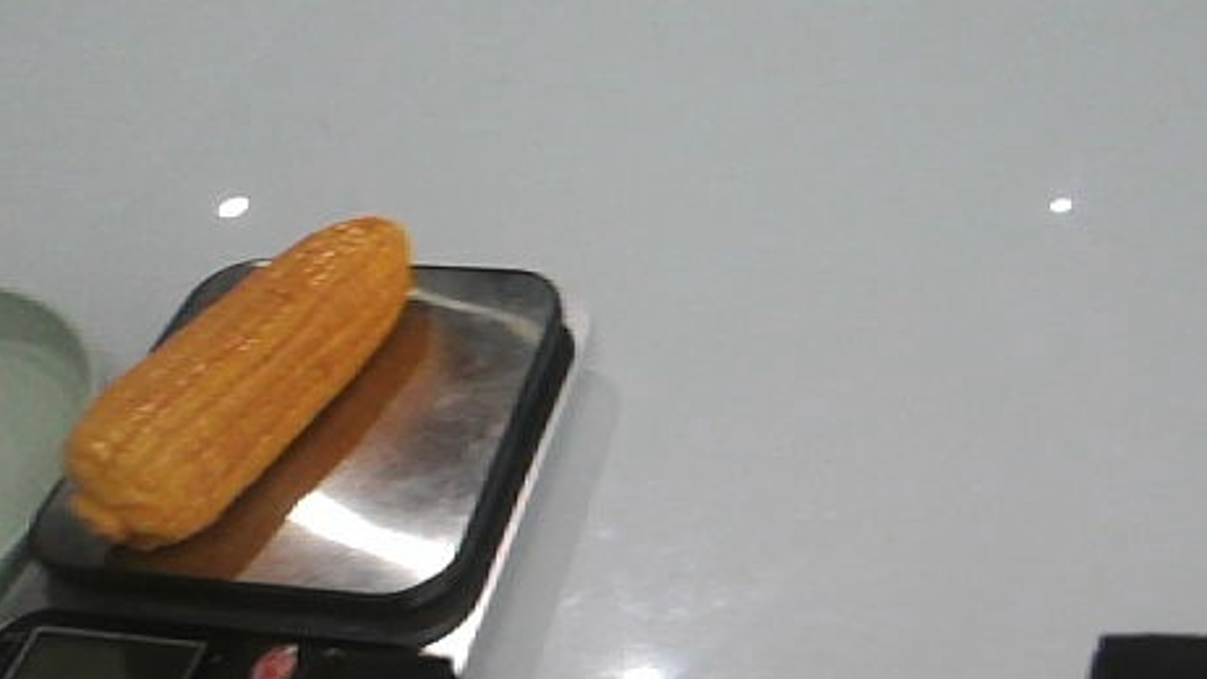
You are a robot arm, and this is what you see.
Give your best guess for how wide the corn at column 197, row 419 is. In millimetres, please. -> That'd be about 45 millimetres.
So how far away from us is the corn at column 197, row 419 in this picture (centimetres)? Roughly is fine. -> The depth is 36 centimetres.
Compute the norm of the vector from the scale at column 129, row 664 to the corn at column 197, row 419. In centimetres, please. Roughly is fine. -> About 7 centimetres apart.
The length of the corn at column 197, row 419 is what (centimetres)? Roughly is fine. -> Looks like 13 centimetres.
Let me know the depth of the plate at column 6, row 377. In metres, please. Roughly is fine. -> Roughly 0.49 metres from the viewpoint.
